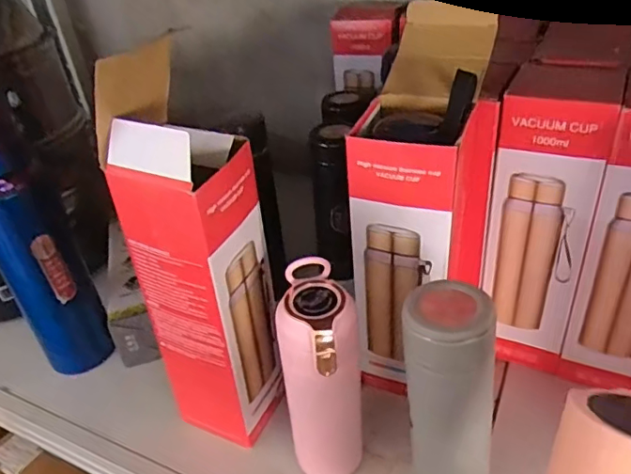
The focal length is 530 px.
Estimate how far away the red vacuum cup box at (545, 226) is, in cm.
52.5
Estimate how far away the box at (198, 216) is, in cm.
46.5
